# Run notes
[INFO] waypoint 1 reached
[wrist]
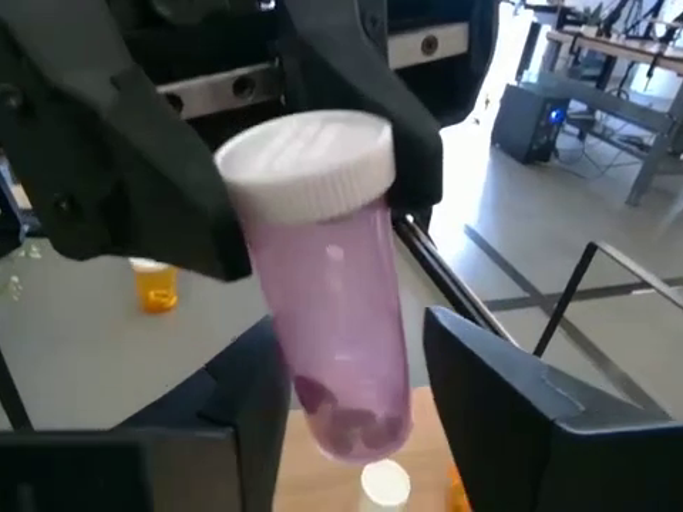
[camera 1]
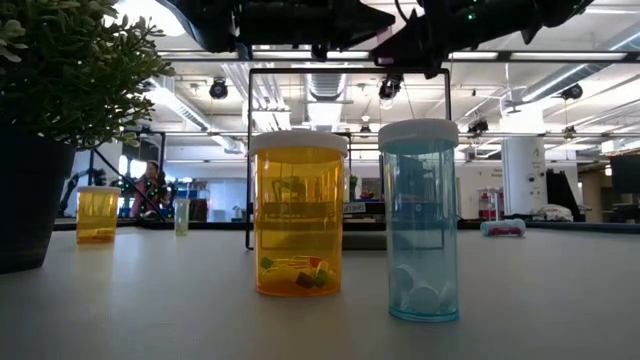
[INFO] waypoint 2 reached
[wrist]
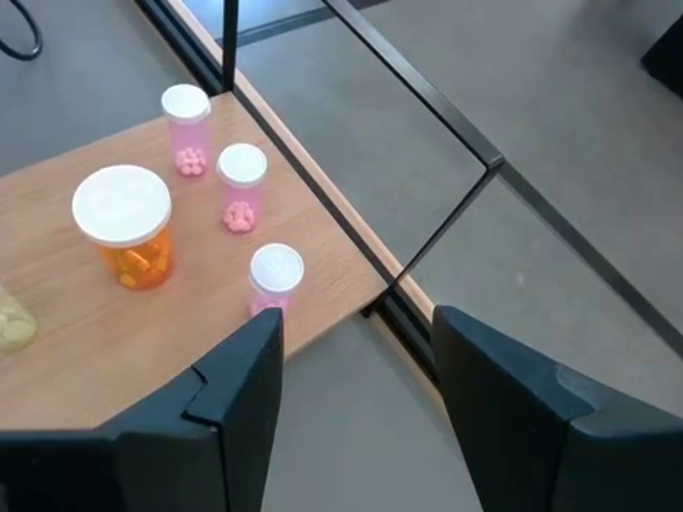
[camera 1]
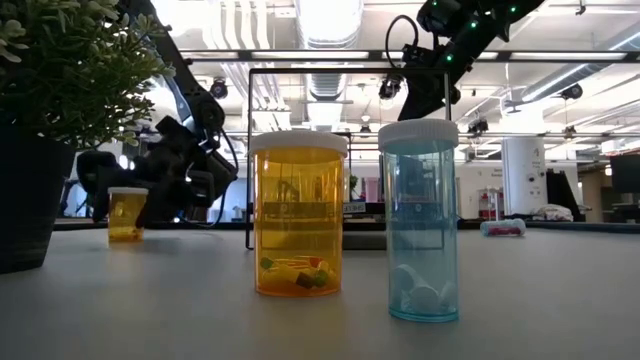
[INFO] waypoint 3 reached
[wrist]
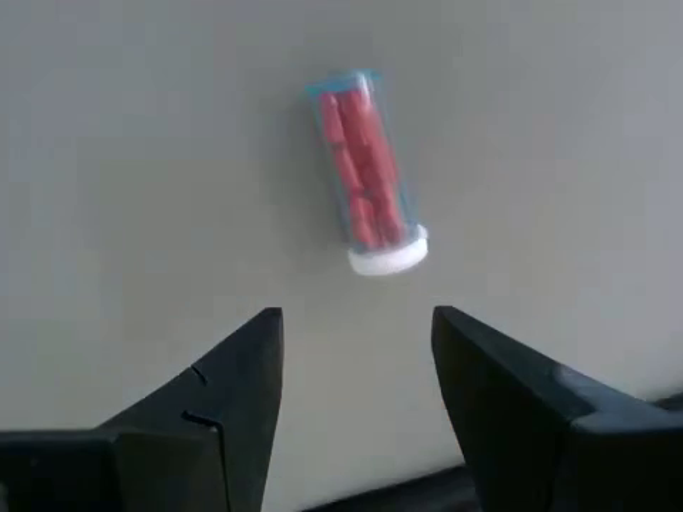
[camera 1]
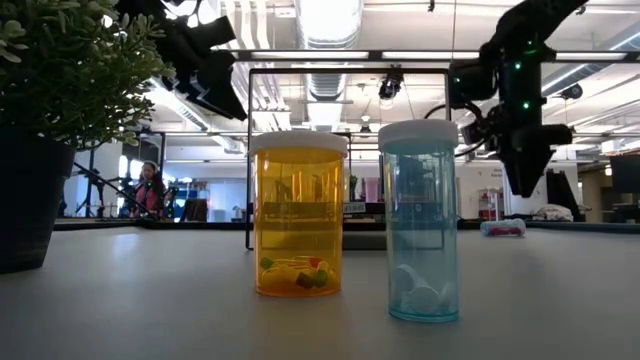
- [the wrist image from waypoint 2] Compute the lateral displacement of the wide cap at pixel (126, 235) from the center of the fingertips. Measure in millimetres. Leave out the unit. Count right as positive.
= -101
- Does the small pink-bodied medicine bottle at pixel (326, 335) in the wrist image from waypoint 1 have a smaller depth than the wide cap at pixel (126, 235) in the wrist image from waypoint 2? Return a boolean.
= true
